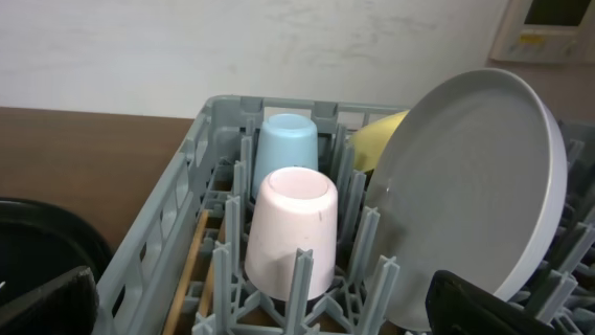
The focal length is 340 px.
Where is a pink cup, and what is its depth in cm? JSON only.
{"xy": [294, 223], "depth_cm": 23.1}
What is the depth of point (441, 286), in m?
0.087
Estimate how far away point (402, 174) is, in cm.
31.3
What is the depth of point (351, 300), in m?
0.275
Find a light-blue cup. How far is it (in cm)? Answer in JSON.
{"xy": [287, 150], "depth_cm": 33.0}
